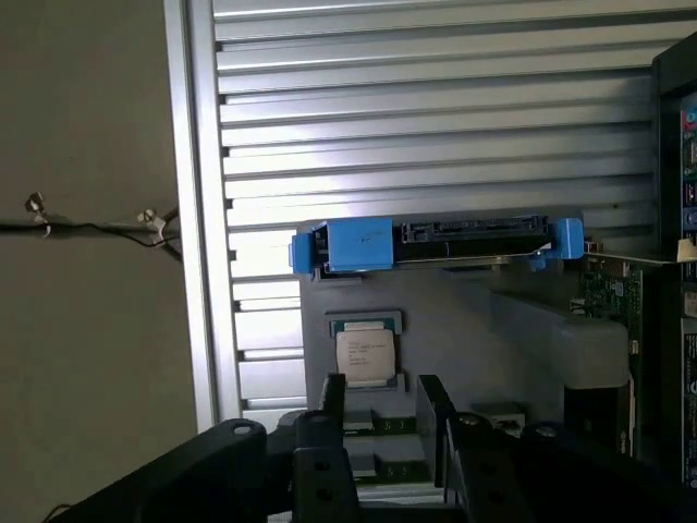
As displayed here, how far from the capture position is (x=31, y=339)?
1.158 meters

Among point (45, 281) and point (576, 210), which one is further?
point (45, 281)

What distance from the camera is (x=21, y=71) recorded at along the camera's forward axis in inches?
42.78

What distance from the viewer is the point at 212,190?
1.065 feet

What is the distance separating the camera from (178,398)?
1.138 meters

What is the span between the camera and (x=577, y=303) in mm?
287

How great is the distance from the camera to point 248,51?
318 mm

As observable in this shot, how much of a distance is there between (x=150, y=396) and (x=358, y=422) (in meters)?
1.030

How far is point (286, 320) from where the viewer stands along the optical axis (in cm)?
32.8

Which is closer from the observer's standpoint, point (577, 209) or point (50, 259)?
point (577, 209)

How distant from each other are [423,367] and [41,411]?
1.278 meters

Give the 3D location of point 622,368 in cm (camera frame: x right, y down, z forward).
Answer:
(11.8, 4.4, 18.2)

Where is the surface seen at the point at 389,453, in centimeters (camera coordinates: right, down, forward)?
(3.1, 14.2, 32.4)

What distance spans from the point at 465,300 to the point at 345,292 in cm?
8.9

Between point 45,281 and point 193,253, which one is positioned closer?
point 193,253

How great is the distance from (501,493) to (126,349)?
1.247m

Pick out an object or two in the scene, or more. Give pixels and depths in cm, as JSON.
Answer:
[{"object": "cpu", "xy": [365, 354], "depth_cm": 30.7}]

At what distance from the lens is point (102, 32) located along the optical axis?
1.060 m
